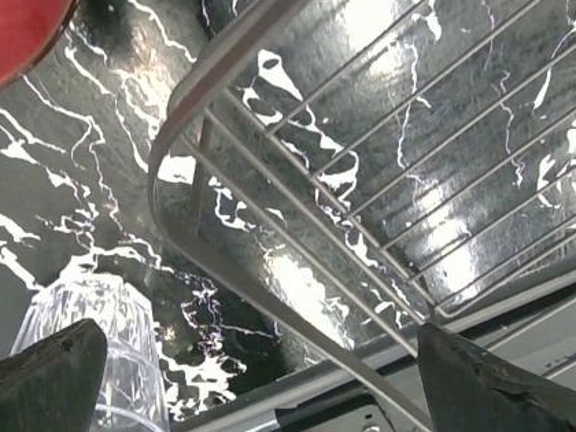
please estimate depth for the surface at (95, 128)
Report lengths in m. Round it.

Roughly 0.23 metres.

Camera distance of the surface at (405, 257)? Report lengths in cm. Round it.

Roughly 31 centimetres.

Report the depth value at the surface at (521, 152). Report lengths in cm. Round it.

Roughly 28 centimetres.

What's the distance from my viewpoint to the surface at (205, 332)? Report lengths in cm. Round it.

Roughly 32 centimetres.

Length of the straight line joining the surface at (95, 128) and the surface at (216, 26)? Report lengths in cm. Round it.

Roughly 7 centimetres.

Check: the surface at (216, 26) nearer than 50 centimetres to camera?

Yes.

